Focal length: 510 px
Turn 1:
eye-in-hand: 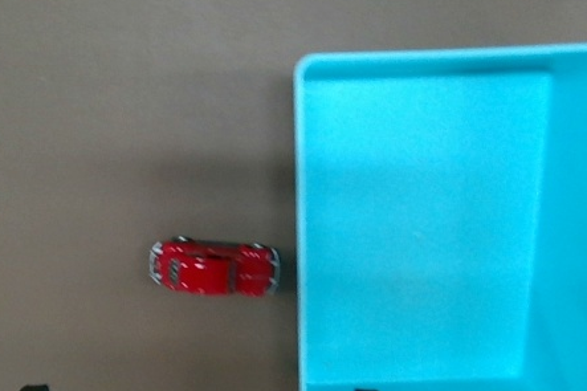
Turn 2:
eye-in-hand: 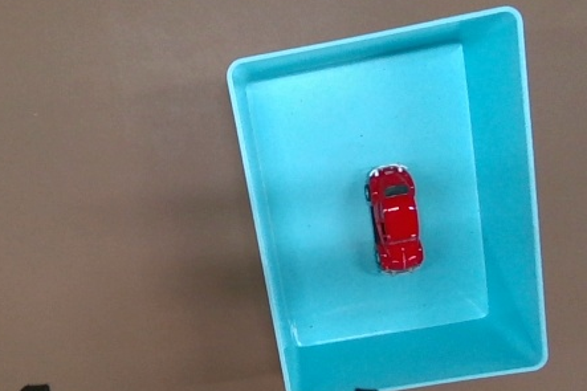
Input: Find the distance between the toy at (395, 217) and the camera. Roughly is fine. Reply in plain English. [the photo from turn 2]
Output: The toy at (395, 217) sits about 499 millimetres away.
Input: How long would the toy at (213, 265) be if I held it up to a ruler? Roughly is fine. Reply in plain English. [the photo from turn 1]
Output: It comes to about 120 millimetres.
